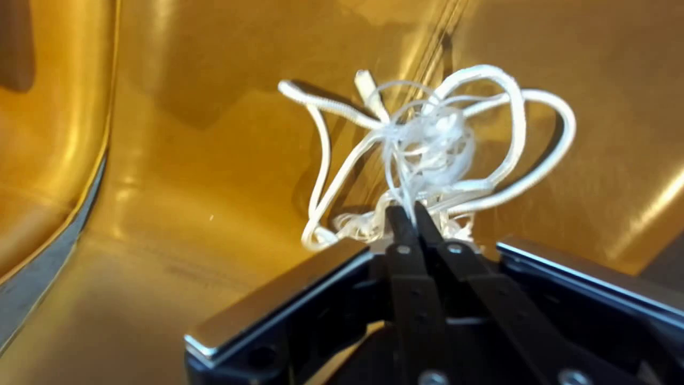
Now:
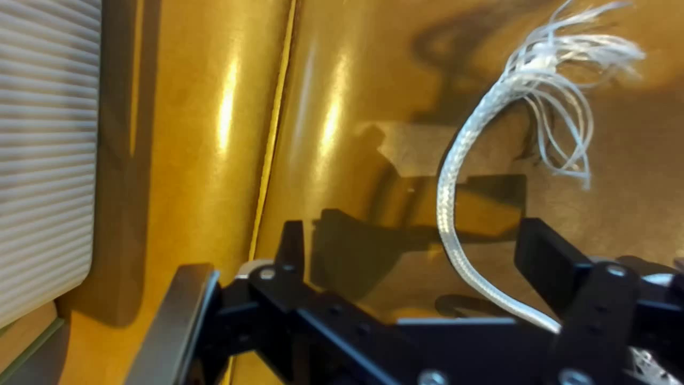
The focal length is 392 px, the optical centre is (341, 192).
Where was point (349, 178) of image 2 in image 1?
out of view
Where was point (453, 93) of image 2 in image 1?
out of view
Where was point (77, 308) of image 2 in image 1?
out of view
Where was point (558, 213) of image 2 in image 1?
[333, 24]
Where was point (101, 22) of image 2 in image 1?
out of view
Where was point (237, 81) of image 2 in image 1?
out of view
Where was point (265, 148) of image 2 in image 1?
out of view
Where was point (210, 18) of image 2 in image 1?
out of view
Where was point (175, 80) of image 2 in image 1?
out of view
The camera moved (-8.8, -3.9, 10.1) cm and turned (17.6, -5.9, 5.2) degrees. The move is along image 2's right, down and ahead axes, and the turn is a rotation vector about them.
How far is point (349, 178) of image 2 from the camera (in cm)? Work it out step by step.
In image 1: out of view, so can't triangulate
Depth by eye ≈ 20.0 cm
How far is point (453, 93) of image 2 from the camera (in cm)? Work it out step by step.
In image 1: out of view, so can't triangulate
Depth by eye ≈ 18.8 cm
